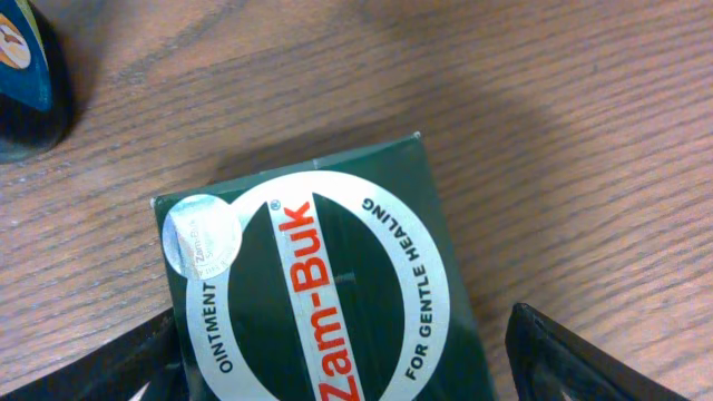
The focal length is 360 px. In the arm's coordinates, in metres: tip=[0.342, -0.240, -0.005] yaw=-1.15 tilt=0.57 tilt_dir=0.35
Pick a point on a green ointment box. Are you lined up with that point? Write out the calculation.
Green ointment box: pixel (320, 296)
Where the gripper would land: (352, 331)
Error right in the image ≈ -0.008 m
Error up in the image ≈ 0.012 m
Image right, in the arm's axes = (cos(yaw), sin(yaw)) = (cos(-1.15), sin(-1.15)) = (0.408, -0.913)
Image up, in the arm's axes = (-sin(yaw), cos(yaw)) = (0.913, 0.408)
Move = error right × image right + error up × image up = -0.008 × (0.408, -0.913) + 0.012 × (0.913, 0.408) = (0.008, 0.012) m
New position = tip + move = (0.342, -0.240) + (0.008, 0.012) = (0.350, -0.228) m
Length of the move = √(0.008² + 0.012²) = 0.014 m
Lined up (within 0.02 m)? 0.014 < 0.02, so yes
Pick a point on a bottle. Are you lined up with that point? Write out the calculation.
Bottle: pixel (36, 90)
Where the gripper would land: (352, 331)
Error right in the image ≈ -0.080 m
Error up in the image ≈ 0.060 m
Image right, in the arm's axes = (cos(yaw), sin(yaw)) = (cos(-1.15), sin(-1.15)) = (0.408, -0.913)
Image up, in the arm's axes = (-sin(yaw), cos(yaw)) = (0.913, 0.408)
Move = error right × image right + error up × image up = -0.080 × (0.408, -0.913) + 0.060 × (0.913, 0.408) = (0.022, 0.098) m
New position = tip + move = (0.342, -0.240) + (0.022, 0.098) = (0.364, -0.142) m
Length of the move = √(0.022² + 0.098²) = 0.100 m
Lined up (within 0.02 m)? 0.100 ≥ 0.02, so no
